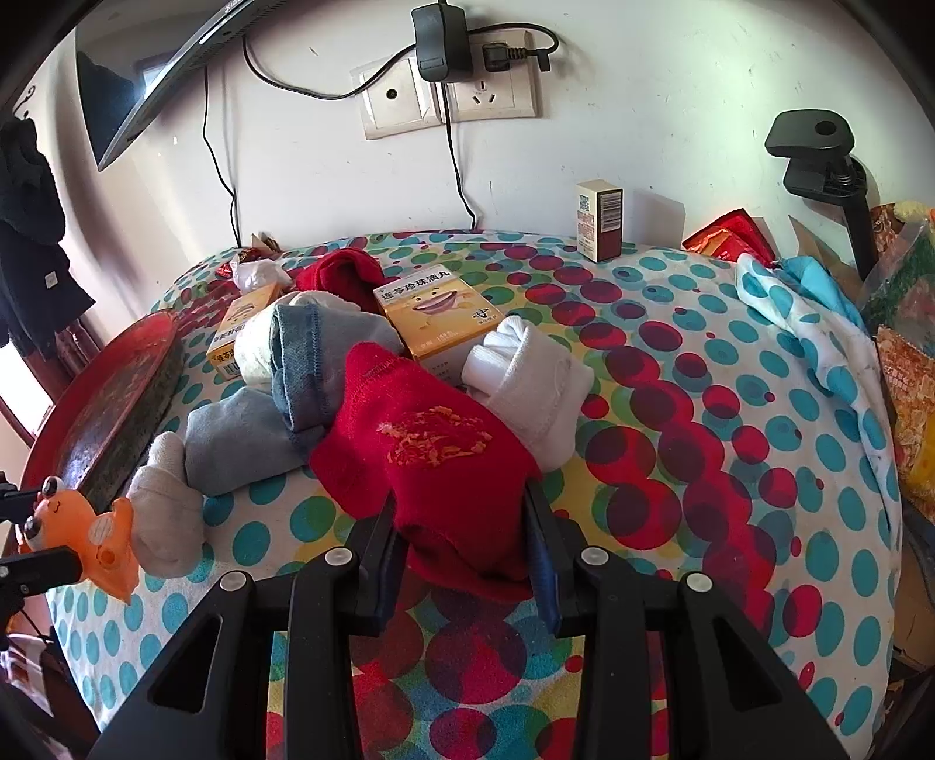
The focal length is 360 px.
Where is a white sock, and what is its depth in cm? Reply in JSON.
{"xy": [526, 392], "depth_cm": 12.9}
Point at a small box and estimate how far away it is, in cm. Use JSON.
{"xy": [599, 220], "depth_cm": 23.5}
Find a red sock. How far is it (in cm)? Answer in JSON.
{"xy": [427, 445], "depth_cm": 10.1}
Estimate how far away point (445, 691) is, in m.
0.09
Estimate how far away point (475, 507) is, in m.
0.09
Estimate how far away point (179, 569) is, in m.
0.11
